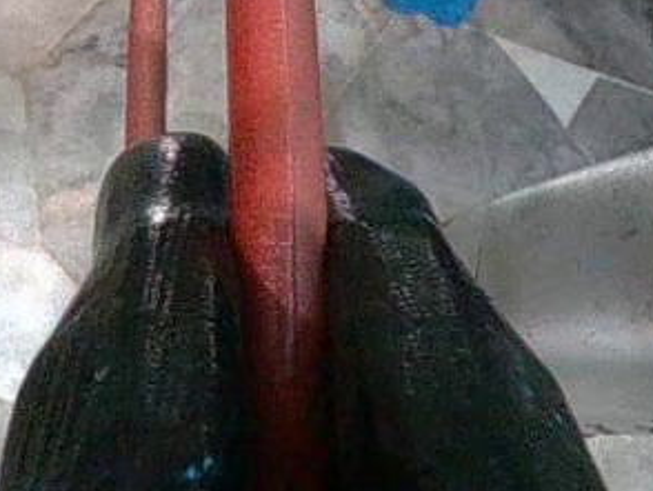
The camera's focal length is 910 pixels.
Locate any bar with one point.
(276, 47)
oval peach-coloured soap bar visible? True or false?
False.
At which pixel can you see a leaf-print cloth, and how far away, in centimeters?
I don't see any leaf-print cloth in this image.
